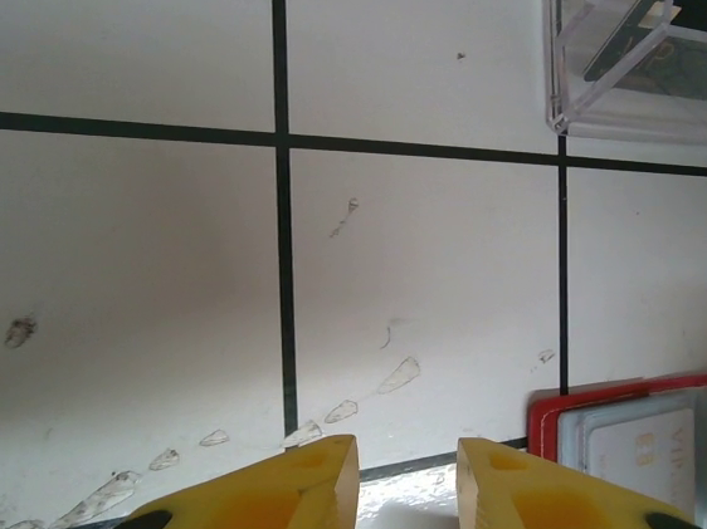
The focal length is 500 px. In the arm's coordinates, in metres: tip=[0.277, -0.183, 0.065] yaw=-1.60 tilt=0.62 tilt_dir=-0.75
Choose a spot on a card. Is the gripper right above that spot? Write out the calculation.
Card: at (635, 452)
Where the gripper would land: (322, 394)
Offset right in the picture ≈ 0.117 m
Offset up in the picture ≈ -0.032 m
Picture right, in the arm's axes = (cos(yaw), sin(yaw)) = (cos(-1.60), sin(-1.60)) = (-0.029, -1.000)
Picture up, in the arm's axes = (-sin(yaw), cos(yaw)) = (1.000, -0.029)
Move = offset right × picture right + offset up × picture up = 0.117 × (-0.029, -1.000) + (-0.032) × (1.000, -0.029) = (-0.035, -0.116) m
Goal = tip + move = (0.277, -0.183) + (-0.035, -0.116) = (0.242, -0.299) m
Length of the move = √((-0.035)² + (-0.116)²) = 0.121 m
Lined up (within 0.02 m)? 0.121 ≥ 0.02, so no
